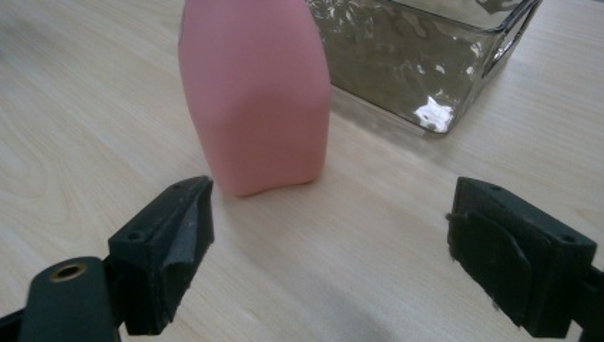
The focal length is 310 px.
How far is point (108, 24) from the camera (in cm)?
32.6
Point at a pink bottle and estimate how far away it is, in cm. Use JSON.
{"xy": [254, 74], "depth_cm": 12.3}
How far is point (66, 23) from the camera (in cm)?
33.1
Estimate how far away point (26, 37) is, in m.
0.312
